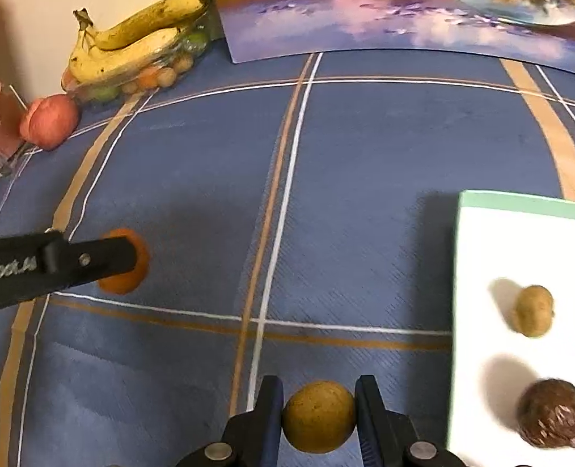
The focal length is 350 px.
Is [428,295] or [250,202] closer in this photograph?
[428,295]

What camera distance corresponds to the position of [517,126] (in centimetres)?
22.1

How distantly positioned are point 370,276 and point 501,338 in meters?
0.080

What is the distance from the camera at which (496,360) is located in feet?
0.466

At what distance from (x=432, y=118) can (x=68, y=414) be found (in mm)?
342

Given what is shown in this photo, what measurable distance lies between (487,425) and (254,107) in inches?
11.59

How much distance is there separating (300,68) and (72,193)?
0.260 m

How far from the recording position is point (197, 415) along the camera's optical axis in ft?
0.542

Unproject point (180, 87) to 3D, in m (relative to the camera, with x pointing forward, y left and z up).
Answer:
(0.368, 0.125, 0.174)

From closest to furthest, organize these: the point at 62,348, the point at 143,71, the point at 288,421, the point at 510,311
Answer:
the point at 288,421
the point at 510,311
the point at 62,348
the point at 143,71

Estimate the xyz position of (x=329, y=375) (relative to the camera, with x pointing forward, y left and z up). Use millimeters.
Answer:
(162, -21, -71)

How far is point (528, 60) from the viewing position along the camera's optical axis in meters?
0.273

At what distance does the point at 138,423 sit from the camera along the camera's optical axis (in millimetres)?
169

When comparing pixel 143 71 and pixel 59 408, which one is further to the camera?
pixel 143 71

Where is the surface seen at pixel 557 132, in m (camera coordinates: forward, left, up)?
(0.209, -0.210, 0.094)

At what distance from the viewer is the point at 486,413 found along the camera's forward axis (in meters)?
0.129

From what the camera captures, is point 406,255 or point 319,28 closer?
point 406,255

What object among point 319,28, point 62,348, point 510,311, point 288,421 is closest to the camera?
point 288,421

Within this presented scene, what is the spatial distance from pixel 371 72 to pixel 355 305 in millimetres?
227

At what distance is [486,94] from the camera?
0.817 ft

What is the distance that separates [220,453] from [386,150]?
0.704ft

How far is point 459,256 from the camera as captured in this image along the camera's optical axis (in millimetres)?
150

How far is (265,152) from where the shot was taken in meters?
0.259
